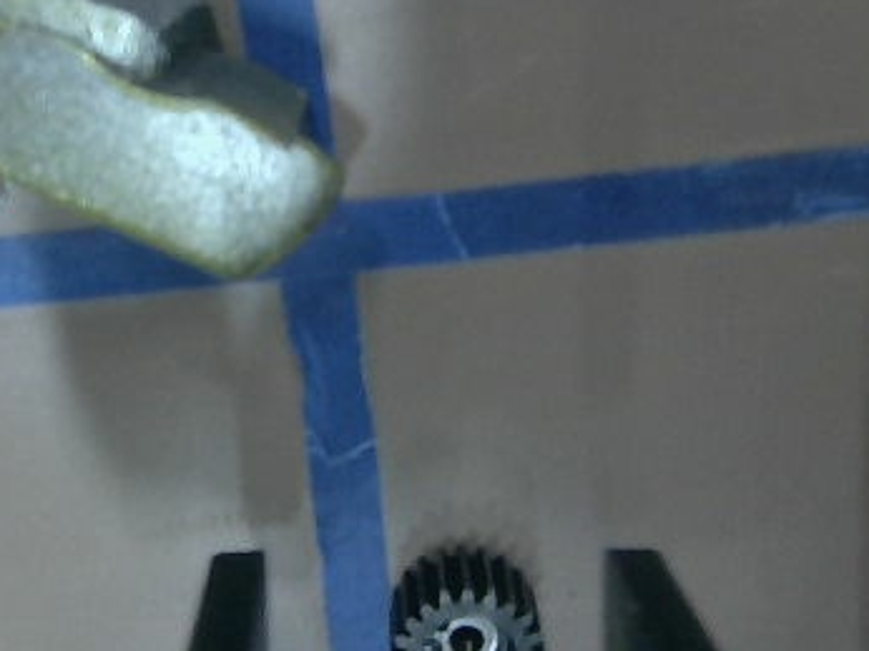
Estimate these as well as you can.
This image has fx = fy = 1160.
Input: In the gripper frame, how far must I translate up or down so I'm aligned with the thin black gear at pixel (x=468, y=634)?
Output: 0.7 cm down
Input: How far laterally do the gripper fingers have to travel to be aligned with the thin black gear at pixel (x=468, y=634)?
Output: 0.6 cm right
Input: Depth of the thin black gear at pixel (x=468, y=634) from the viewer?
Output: About 16.9 cm
